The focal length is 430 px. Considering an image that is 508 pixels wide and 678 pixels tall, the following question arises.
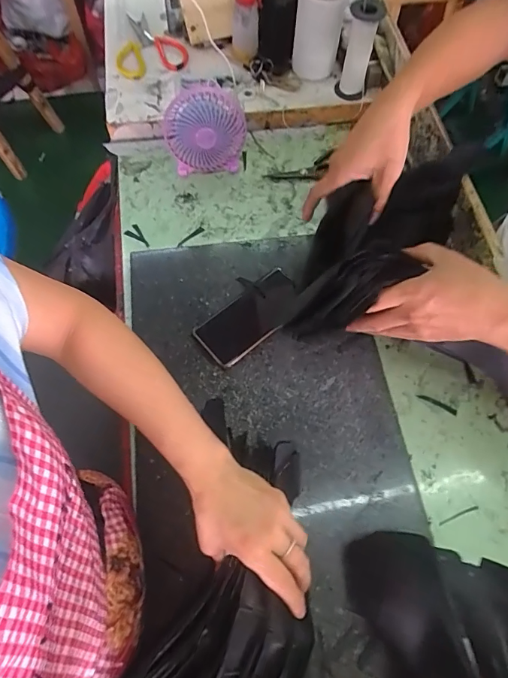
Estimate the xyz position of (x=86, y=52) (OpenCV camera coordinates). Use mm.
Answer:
(-683, -1168, 1753)

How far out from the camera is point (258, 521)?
37.8 centimetres

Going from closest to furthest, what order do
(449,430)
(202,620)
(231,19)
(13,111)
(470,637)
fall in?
(202,620)
(470,637)
(449,430)
(231,19)
(13,111)

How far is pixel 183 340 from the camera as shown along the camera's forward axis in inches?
23.68

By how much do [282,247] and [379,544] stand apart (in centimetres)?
43.1

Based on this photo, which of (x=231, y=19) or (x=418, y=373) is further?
(x=231, y=19)

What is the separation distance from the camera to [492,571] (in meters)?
0.44

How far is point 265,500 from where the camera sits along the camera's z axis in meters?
0.40

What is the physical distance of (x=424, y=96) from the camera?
59.7 cm

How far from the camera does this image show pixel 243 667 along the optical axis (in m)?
0.35

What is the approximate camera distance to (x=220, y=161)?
0.73 metres

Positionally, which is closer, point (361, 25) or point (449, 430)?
point (449, 430)

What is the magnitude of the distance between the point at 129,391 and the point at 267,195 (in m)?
0.48

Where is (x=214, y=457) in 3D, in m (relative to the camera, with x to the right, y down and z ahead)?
(-0.037, 0.112, 0.406)

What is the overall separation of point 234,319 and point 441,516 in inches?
14.50

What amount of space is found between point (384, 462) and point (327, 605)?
0.563ft

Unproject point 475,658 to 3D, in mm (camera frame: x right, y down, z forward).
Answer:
(210, 303, 408)

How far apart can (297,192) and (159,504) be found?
548mm

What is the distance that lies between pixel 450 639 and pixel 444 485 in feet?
0.57

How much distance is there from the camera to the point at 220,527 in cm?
38.2

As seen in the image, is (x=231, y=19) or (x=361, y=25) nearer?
(x=361, y=25)

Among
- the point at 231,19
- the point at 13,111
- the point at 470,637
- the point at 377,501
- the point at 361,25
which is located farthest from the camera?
the point at 13,111

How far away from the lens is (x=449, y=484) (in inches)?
21.62
